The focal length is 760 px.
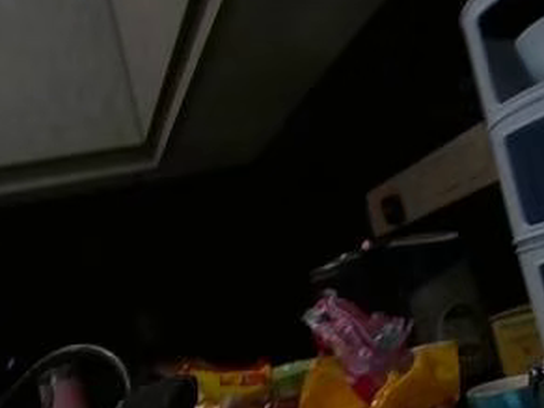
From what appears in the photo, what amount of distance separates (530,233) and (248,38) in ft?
2.077

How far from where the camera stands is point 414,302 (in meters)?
0.844

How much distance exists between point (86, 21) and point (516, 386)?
111.1 centimetres

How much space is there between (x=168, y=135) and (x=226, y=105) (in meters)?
0.125

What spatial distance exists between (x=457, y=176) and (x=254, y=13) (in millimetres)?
360

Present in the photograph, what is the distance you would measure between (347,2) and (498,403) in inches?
24.92

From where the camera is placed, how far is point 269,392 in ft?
3.979

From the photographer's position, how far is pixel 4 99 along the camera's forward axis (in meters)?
1.432

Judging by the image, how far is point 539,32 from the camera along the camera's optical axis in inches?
23.99

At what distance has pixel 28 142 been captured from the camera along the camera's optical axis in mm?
1432

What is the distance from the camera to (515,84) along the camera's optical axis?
0.626m

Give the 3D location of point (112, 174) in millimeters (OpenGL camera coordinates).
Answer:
(-308, 55, -1485)

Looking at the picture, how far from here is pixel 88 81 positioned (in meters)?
1.485

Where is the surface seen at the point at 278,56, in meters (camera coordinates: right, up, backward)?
(0.011, 0.230, -1.217)

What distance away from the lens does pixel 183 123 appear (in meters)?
1.354

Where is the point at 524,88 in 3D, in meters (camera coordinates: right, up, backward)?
(0.210, 0.096, -0.627)

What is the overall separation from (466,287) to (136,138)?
2.708 feet

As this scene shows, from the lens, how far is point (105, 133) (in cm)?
147.8
